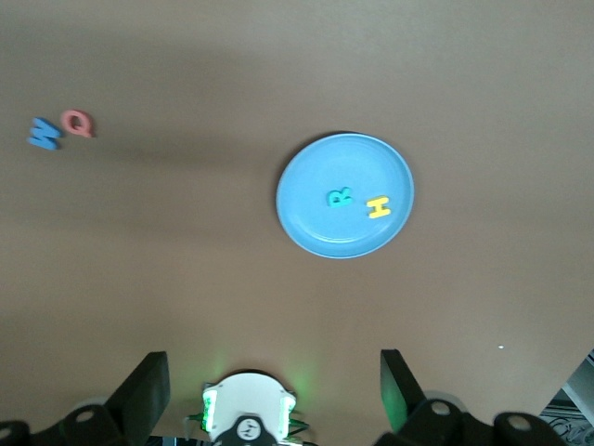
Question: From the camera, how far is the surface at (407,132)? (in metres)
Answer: Roughly 0.499 m.

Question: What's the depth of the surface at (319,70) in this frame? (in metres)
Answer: Approximately 0.457 m.

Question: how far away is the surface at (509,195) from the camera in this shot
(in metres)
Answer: 0.550 m from the camera.

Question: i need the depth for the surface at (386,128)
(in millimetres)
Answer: Close to 495 mm.

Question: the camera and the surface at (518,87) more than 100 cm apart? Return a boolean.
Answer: False

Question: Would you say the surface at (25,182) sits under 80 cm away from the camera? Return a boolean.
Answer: True

